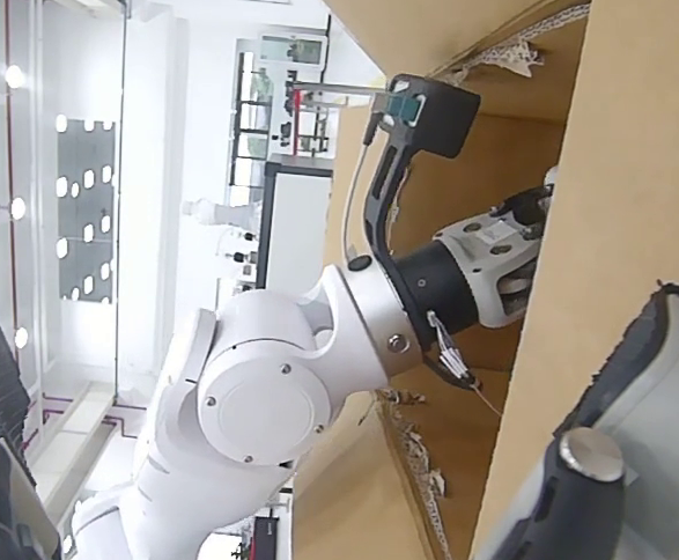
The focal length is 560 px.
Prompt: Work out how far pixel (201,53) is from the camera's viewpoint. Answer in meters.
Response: 5.36 m.

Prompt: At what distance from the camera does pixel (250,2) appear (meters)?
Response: 5.21 m.

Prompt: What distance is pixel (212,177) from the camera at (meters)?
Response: 5.73 m.

